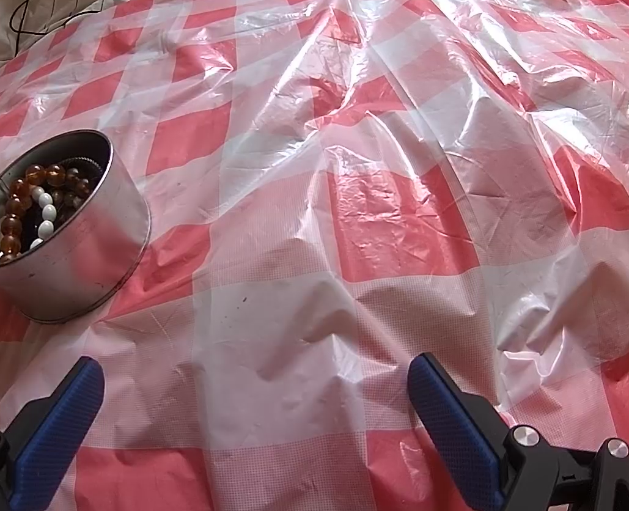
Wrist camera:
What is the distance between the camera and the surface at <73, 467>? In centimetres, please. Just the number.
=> 10.8
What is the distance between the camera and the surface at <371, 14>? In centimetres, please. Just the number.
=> 29.3
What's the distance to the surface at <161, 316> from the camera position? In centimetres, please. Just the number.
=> 13.4
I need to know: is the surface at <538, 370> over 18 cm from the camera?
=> no
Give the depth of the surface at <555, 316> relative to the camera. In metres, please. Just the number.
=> 0.126
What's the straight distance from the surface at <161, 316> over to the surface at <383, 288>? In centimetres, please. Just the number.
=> 8.3
